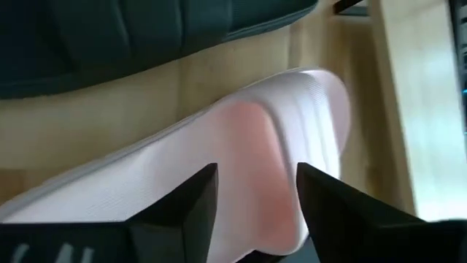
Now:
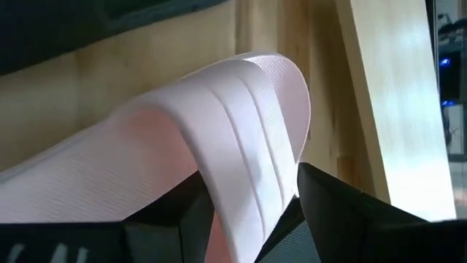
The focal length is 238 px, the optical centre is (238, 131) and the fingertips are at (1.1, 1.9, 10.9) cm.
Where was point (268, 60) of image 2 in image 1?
[321, 74]
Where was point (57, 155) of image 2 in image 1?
[176, 133]
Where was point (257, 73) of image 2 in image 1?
[315, 82]
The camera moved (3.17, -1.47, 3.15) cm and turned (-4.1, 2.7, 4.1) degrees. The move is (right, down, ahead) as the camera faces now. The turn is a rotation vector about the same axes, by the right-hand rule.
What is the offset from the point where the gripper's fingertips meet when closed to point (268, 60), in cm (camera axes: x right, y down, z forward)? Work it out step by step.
In image 1: (321, 74)
Lens distortion: small
With the camera's turn undone = (321, 74) rotated by (4.1, -2.7, -4.1) degrees = (305, 51)
Parallax in x = 305 - 268 = 37 px
Pixels from centre = 305 - 238 = 67 px
Depth = (focal length × move right - pixels from centre × move ahead) / parallax = (238 × 3.17 - 67 × 3.15) / 37 = (754.46 - 211.05) / 37 = 543.41 / 37 = 14.7 cm
Right of the camera = (x - centre x) × depth / focal length = (268 - 238) × 14.7 / 238 = 1.9 cm
Down from the camera = (y - centre y) × depth / focal length = (60 - 131) × 14.7 / 238 = -4.4 cm
Offset = (right, down, depth) - fingertips = (1.9, -4.4, 14.7) - (1.1, 1.9, 10.9) = (0.8, -6.3, 3.8) cm
Would closing now pinch that exact spot? no
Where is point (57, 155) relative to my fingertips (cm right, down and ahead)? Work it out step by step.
In image 1: (176, 133)
Lens distortion: small
With the camera's turn undone = (176, 133) rotated by (4.1, -2.7, -4.1) degrees = (163, 121)
Parallax in x = 163 - 57 = 106 px
Pixels from centre = 163 - 238 = -75 px
Depth = (focal length × move right - pixels from centre × move ahead) / parallax = (238 × 3.17 - (-75) × 3.15) / 106 = (754.46 - (-236.25)) / 106 = 990.71 / 106 = 9.3 cm
Right of the camera = (x - centre x) × depth / focal length = (57 - 238) × 9.3 / 238 = -7.1 cm
Down from the camera = (y - centre y) × depth / focal length = (155 - 131) × 9.3 / 238 = 0.9 cm
Offset = (right, down, depth) - fingertips = (-7.1, 0.9, 9.3) - (1.1, 1.9, 10.9) = (-8.2, -1.0, -1.6) cm
Would closing now pinch that exact spot? no
